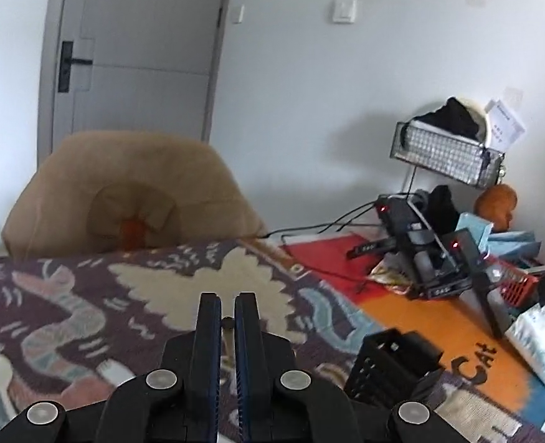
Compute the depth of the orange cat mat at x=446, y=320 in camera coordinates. 61.4 centimeters
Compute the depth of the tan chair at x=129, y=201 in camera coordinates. 78.7 centimeters
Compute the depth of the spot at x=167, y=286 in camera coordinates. 55.3 centimeters
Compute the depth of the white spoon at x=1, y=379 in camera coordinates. 29.9 centimeters
